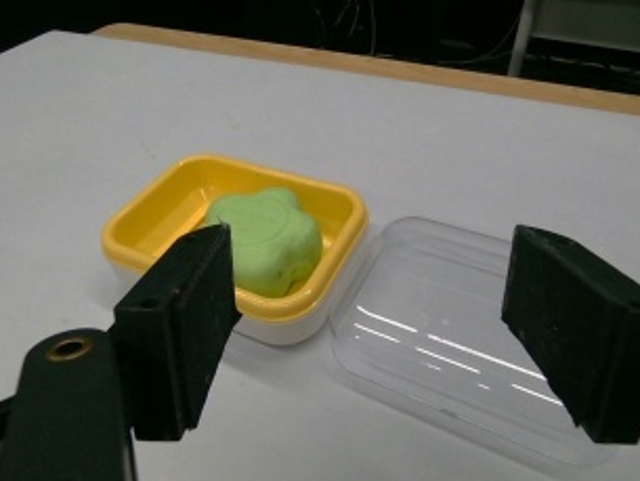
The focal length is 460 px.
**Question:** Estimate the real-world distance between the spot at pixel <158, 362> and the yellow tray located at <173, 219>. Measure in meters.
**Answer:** About 0.224 m

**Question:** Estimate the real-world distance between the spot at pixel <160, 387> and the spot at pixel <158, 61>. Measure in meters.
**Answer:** About 0.490 m

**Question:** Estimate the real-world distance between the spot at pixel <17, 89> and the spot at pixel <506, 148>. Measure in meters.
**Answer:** About 0.469 m

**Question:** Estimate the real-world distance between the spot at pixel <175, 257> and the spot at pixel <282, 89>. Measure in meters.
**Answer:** About 0.364 m

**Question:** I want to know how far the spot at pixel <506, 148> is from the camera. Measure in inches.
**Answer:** About 13.0 in

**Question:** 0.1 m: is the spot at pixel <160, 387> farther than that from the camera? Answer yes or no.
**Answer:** No

